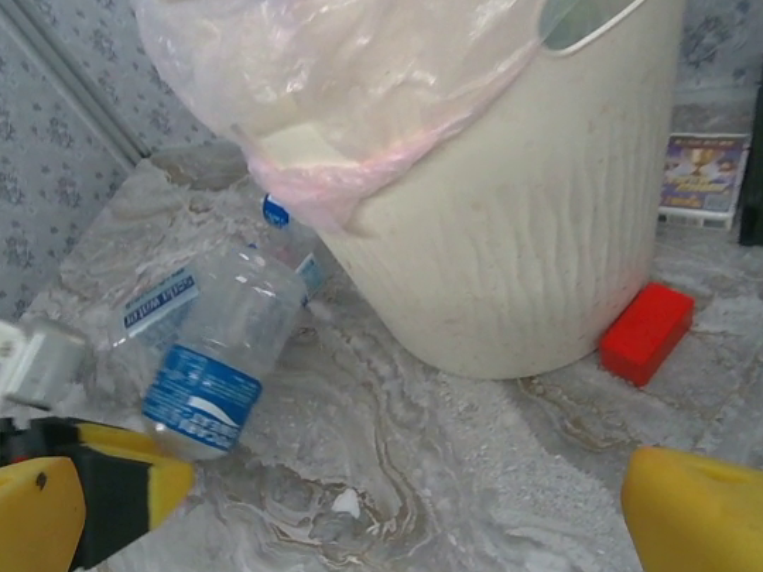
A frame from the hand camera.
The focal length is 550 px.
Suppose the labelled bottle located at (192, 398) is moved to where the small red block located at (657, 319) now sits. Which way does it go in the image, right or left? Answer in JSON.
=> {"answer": "right"}
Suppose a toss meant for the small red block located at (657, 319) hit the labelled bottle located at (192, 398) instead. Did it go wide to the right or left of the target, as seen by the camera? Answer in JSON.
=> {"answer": "left"}
